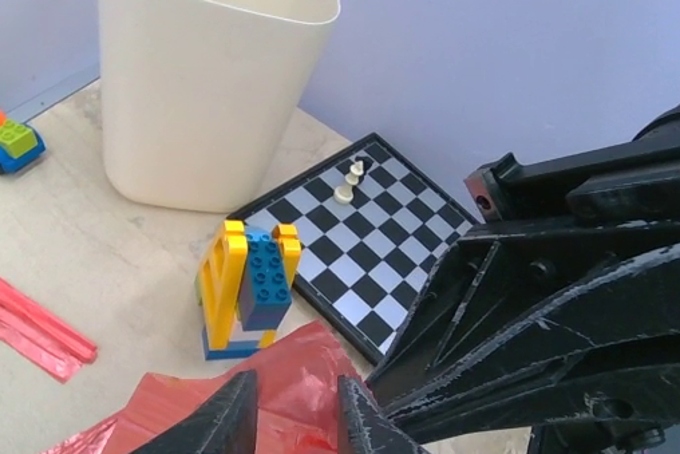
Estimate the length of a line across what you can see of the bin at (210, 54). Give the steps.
True size ≈ 18.9 cm
Edges: (102, 93), (301, 93)
Apparent size = 301 − 102 = 199 px
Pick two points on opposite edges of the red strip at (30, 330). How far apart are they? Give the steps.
True size ≈ 4.4 cm
Edges: (18, 351), (44, 309)
Apparent size = √((44 − 18)² + (351 − 309)²) = 49 px
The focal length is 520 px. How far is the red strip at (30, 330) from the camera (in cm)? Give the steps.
Distance = focal length × true size / apparent size = 520 × 4.4 / 49 = 46.7 cm
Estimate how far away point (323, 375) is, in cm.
15.8
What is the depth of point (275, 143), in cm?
56.4
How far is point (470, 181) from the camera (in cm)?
17.9
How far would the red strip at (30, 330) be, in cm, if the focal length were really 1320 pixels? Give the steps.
Distance = focal length × true size / apparent size = 1320 × 4.4 / 49 = 118.5 cm
